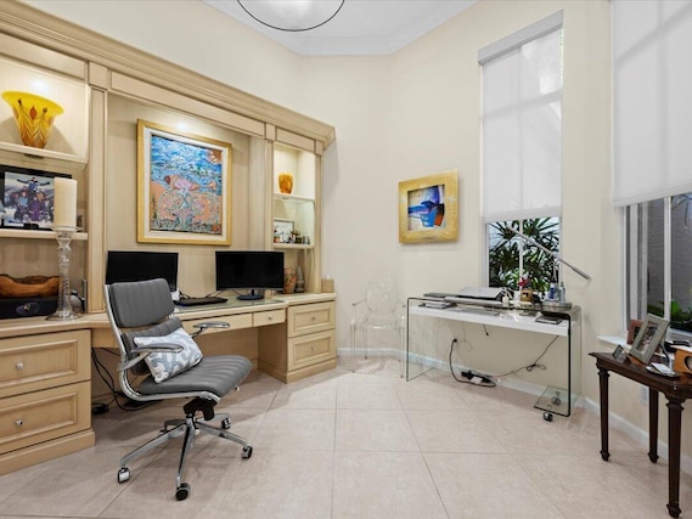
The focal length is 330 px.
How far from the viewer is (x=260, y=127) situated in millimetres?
3359

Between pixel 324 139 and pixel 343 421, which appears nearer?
pixel 343 421

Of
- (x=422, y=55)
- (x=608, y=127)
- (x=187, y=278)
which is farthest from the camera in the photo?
(x=422, y=55)

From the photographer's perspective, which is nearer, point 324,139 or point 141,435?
point 141,435

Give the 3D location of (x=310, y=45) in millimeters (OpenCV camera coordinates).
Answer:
(-438, -2605, 4009)

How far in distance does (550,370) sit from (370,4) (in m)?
4.00

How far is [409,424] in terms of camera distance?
2415 millimetres

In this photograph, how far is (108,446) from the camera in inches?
80.0

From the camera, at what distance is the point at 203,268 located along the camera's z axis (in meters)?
3.20

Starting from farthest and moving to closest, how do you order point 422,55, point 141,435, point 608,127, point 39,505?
point 422,55 > point 608,127 > point 141,435 > point 39,505

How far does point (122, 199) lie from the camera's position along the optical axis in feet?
8.81

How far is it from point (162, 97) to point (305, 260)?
2125 millimetres

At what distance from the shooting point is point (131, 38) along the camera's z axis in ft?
8.81

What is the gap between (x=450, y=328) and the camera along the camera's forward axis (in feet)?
11.8

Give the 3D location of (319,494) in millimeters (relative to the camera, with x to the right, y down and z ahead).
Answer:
(-139, 1192, 1675)

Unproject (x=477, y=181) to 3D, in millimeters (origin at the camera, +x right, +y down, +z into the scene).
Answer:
(1311, -782, 3379)

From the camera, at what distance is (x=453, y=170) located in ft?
11.5

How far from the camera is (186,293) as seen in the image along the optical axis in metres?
3.09

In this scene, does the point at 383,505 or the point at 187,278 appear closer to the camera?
the point at 383,505

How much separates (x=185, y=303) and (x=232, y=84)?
90.8 inches

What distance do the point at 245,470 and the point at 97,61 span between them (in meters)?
2.91

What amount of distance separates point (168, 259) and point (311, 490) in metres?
2.05

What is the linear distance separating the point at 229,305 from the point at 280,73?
9.09 ft
